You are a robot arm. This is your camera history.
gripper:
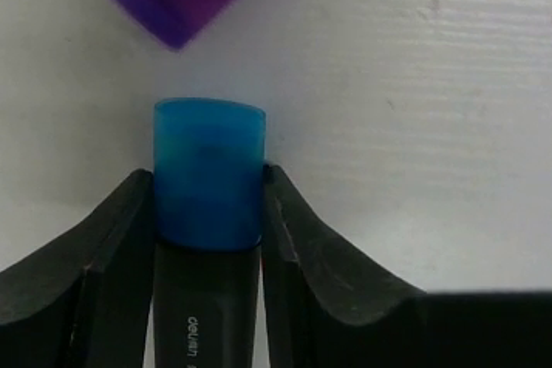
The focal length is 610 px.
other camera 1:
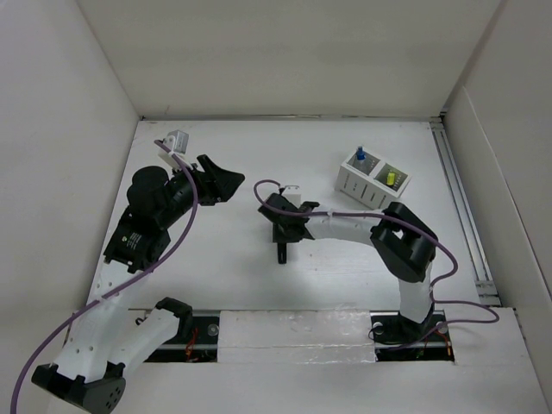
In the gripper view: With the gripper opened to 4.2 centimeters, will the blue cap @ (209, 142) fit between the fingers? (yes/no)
yes

